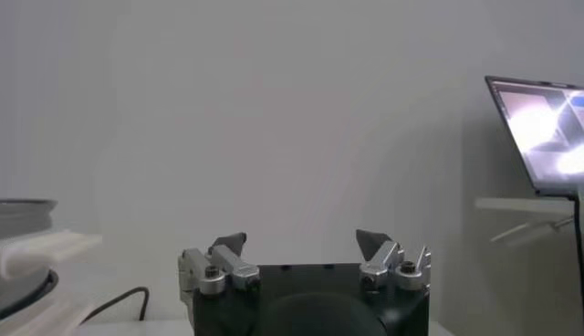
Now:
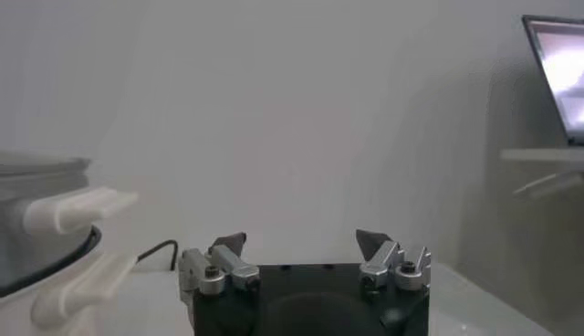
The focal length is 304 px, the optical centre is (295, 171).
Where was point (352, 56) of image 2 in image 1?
[331, 107]
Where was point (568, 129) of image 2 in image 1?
[534, 181]
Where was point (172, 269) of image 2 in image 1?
[141, 318]
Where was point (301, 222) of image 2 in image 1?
hidden
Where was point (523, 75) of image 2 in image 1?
[492, 130]
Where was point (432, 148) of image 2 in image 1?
[409, 196]
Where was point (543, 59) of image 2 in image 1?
[507, 116]
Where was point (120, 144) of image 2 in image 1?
[97, 185]
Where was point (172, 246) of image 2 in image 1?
[142, 293]
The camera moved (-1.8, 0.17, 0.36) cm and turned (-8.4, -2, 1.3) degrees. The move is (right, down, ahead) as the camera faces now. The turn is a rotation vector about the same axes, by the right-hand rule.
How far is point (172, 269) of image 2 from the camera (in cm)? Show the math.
In image 1: (141, 318)
Lens distortion: small
Corrected for the turn = (141, 318) rotated by (8.4, 2, -1.3) degrees = (165, 267)
Parallax in x = 165 - 172 = -7 px, too small to triangulate
Depth by eye ≈ 54.8 cm
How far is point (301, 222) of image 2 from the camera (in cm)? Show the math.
In image 1: hidden, so can't triangulate
Depth by eye ≈ 56.4 cm
